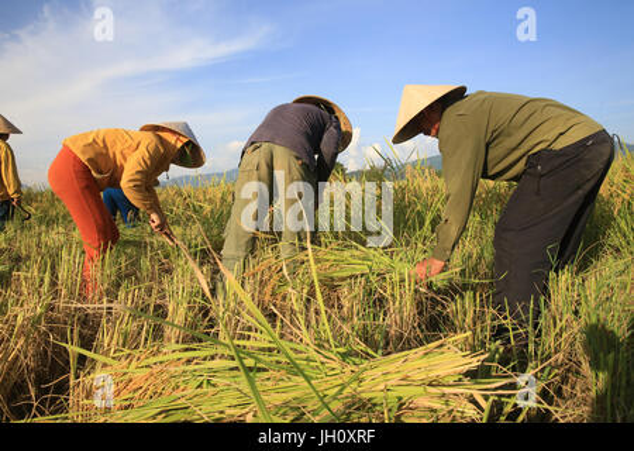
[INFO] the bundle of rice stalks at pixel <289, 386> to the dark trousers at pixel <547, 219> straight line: 122 centimeters.
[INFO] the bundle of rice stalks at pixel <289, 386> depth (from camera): 102 centimeters.
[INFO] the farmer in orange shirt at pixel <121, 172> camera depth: 214 centimeters.
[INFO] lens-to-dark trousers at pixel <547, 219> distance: 161 centimeters.
